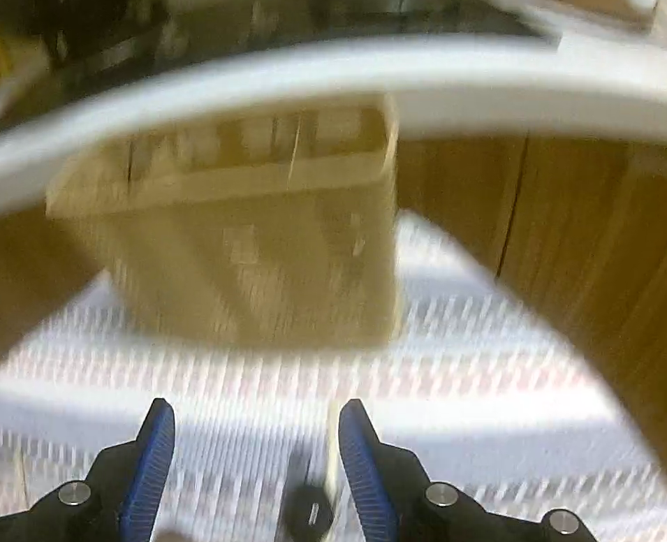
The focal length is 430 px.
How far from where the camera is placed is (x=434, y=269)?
31.2 cm

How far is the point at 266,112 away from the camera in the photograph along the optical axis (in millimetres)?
225

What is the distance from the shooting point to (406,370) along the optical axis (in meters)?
0.262

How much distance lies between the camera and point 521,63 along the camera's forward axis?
322 mm

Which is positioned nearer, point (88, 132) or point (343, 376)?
point (343, 376)

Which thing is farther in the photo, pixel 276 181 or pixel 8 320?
pixel 8 320

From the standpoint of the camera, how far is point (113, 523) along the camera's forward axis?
0.196 ft

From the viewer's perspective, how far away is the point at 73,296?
1.678ft

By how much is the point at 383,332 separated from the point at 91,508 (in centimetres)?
22.1

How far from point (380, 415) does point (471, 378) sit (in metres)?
0.062

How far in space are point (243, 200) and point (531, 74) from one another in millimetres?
278

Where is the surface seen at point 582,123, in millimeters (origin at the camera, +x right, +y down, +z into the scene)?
(233, -136, 330)

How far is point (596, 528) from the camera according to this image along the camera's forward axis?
178 mm

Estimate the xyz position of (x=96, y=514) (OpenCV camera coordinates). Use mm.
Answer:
(-42, 45, 61)

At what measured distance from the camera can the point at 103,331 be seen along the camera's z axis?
0.314m

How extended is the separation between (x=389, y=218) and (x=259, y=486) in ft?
0.539

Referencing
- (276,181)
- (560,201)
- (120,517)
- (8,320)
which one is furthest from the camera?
(8,320)

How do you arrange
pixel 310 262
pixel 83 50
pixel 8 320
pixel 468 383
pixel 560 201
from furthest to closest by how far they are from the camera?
pixel 8 320 > pixel 83 50 > pixel 560 201 > pixel 468 383 > pixel 310 262

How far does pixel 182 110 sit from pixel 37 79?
0.471 meters

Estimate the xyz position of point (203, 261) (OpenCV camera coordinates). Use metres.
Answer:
(-0.069, -0.006, 0.221)

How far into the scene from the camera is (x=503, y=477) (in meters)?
0.209

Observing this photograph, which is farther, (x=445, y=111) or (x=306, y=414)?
(x=445, y=111)
